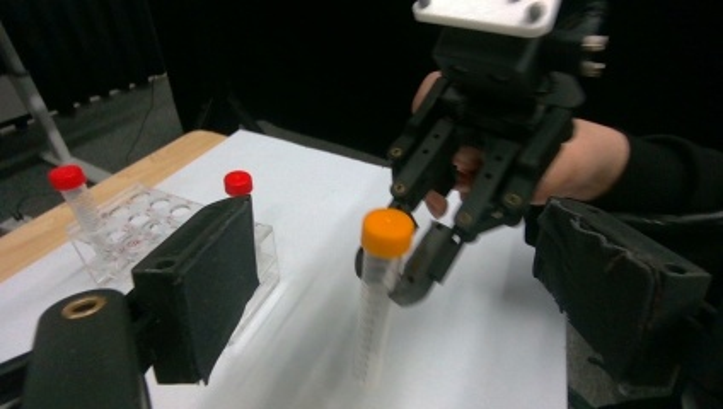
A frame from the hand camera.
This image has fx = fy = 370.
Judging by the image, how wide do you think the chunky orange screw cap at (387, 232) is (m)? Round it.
Approx. 0.02 metres.
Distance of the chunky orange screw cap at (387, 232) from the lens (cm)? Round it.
Approx. 14 centimetres.
